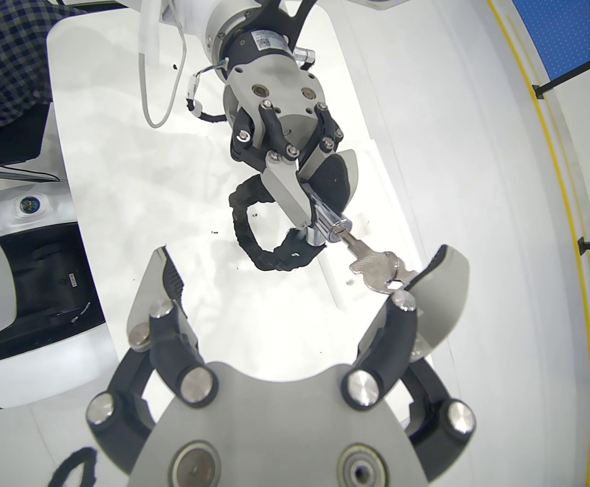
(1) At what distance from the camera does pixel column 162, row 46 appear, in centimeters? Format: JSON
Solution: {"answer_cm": 40.0}
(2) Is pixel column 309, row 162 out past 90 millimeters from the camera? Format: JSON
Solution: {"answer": true}
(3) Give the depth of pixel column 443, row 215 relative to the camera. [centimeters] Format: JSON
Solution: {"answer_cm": 130.4}
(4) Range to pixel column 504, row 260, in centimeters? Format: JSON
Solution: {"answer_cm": 141.7}
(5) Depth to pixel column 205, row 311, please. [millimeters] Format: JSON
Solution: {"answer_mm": 397}
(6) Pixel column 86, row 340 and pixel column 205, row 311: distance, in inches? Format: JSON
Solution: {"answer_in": 17.3}
